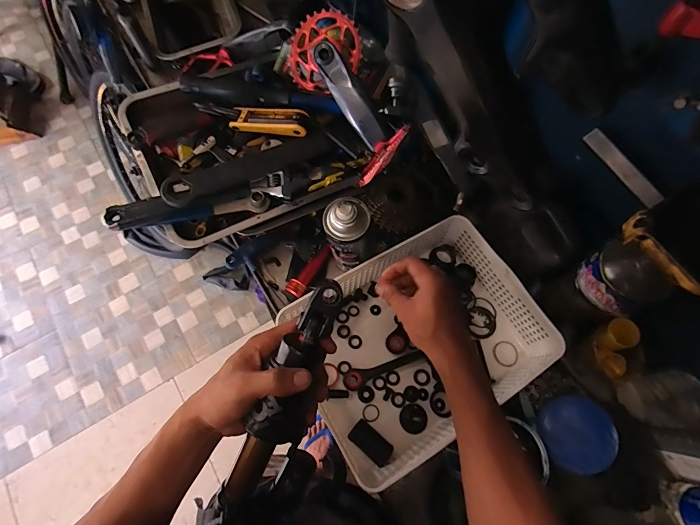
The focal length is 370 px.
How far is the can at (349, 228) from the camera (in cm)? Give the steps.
Opposite edges: (346, 197), (346, 270)
Real size ≈ 10.5 cm
Size in pixels = 270 - 197 = 73 px
Distance = focal length × real size / size in pixels = 370 × 10.5 / 73 = 53.2 cm
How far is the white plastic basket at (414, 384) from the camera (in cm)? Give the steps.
Opposite edges: (321, 416), (511, 270)
Real size ≈ 34.7 cm
Size in pixels = √((511 - 321)² + (416 - 270)²) = 240 px
Distance = focal length × real size / size in pixels = 370 × 34.7 / 240 = 53.5 cm
